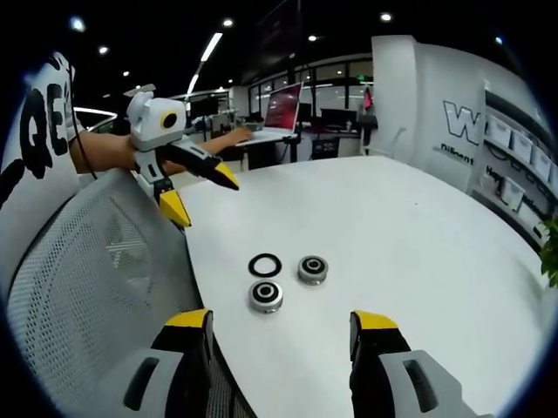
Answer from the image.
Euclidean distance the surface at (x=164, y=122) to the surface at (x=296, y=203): 331 millimeters.
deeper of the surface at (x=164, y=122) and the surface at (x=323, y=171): The surface at (x=323, y=171).
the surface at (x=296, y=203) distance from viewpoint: 438 millimeters.
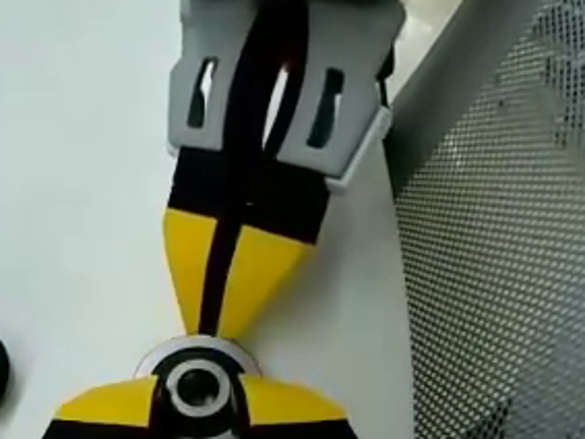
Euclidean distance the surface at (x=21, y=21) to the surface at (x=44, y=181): 285 millimeters.
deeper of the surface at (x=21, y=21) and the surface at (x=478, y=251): The surface at (x=21, y=21).
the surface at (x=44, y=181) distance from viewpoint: 200 millimeters.
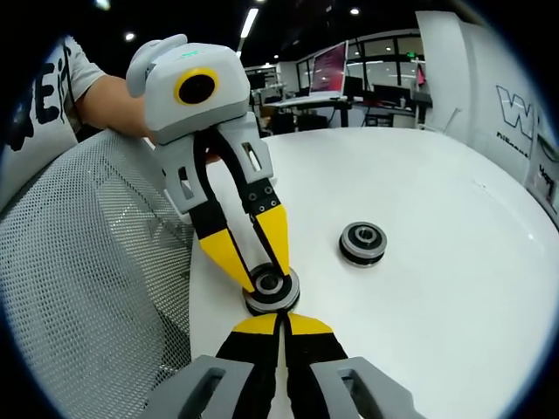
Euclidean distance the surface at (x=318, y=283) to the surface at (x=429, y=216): 174 millimeters.
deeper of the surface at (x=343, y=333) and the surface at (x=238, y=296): The surface at (x=238, y=296).
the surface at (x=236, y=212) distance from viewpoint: 230 millimeters.
